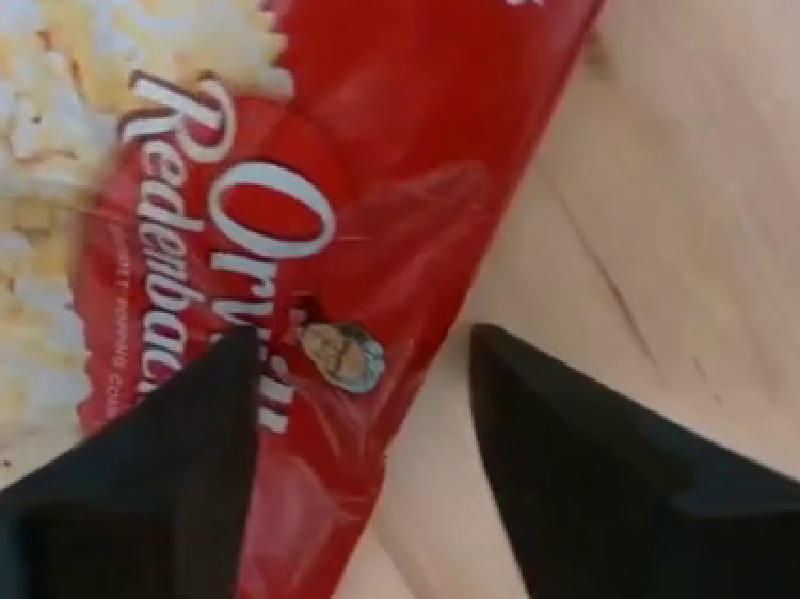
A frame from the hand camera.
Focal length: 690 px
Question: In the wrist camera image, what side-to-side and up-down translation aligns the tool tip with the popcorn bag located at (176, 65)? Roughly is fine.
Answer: Shift 3 centimeters left and 5 centimeters up.

